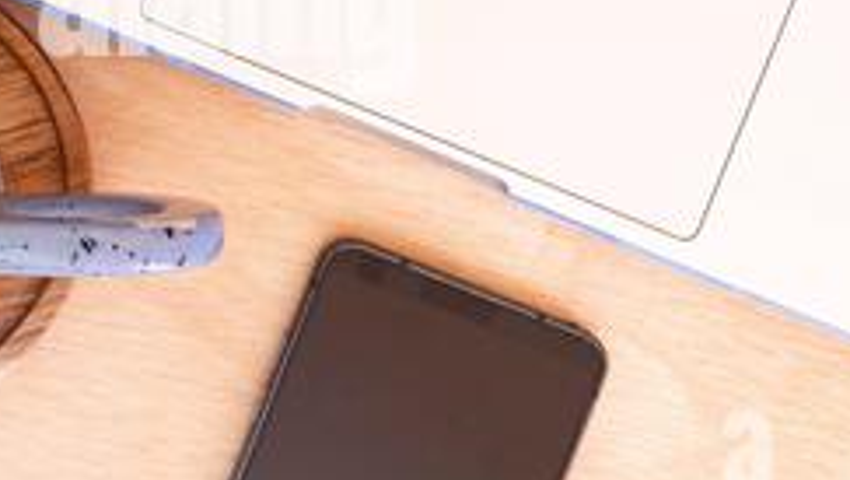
Comparing the mug handle with the point at (362, 362), the object at greater depth is the point at (362, 362).
The smartphone has a depth from the camera of 0.565 m.
The estimated depth of the point at (428, 422) from the camera is 0.565 m.
